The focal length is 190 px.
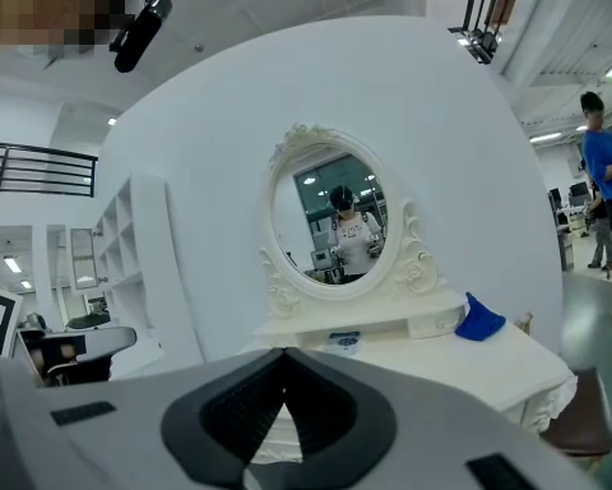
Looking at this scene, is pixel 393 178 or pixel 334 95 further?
pixel 334 95

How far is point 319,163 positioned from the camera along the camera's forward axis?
0.75 m

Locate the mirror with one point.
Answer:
(339, 225)

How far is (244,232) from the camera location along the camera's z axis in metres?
0.88

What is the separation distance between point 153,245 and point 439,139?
1.50 metres

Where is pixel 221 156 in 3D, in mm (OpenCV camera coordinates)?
(-446, -483, 926)

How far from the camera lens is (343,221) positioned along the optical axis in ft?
2.38

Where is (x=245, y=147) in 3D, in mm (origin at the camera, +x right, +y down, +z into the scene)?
(-289, -485, 864)

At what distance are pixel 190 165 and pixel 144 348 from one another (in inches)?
49.11

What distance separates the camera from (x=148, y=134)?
4.119 ft

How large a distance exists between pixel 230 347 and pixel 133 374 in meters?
0.55

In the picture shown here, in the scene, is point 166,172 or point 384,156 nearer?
point 384,156

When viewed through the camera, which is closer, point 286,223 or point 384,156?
point 384,156

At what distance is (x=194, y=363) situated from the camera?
96.5 cm

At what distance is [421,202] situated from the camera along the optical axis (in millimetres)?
610

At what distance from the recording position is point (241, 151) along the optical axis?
873 mm

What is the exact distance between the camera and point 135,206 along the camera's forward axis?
89.7 centimetres

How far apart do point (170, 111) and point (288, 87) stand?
109.7 centimetres
